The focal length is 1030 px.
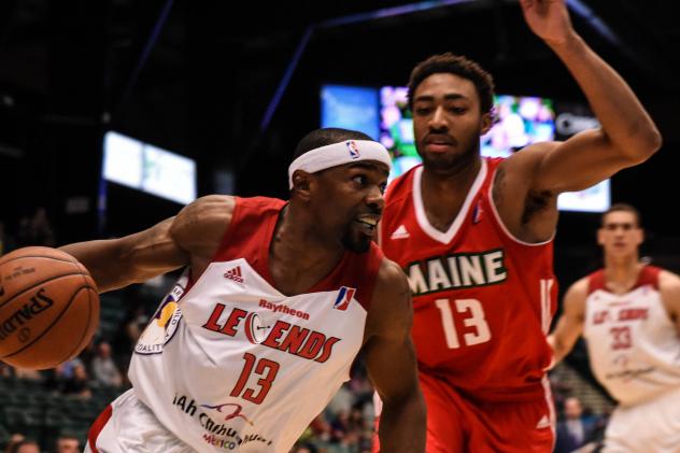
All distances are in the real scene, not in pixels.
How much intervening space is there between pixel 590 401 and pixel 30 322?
18698 mm

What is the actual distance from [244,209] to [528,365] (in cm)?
148

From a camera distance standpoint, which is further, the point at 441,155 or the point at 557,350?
the point at 557,350

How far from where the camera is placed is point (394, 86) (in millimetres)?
22688

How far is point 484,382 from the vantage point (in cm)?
441

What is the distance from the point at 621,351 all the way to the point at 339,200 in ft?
13.9

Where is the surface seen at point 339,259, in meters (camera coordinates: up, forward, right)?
(-0.12, 3.80, 0.00)

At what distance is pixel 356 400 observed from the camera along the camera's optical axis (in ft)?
50.6

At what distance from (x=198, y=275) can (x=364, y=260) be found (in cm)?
61

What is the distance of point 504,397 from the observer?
14.7 feet

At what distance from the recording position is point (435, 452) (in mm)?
4320

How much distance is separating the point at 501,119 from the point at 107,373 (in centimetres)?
1107

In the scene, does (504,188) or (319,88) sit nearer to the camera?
(504,188)

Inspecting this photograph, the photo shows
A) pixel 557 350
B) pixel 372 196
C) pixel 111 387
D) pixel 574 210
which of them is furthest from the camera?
pixel 574 210

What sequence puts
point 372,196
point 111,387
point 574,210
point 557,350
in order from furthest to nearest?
point 574,210 → point 111,387 → point 557,350 → point 372,196

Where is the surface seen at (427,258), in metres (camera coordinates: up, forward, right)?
(-0.13, 4.32, 0.37)

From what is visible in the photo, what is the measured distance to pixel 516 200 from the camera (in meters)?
4.23

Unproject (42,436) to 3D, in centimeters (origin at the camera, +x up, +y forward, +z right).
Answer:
(-205, 1007, -290)

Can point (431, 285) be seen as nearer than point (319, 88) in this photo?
Yes

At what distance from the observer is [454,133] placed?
4.30 m

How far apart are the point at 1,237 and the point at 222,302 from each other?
12224 mm

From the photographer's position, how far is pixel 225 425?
11.8ft

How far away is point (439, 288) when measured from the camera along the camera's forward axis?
4.29 m
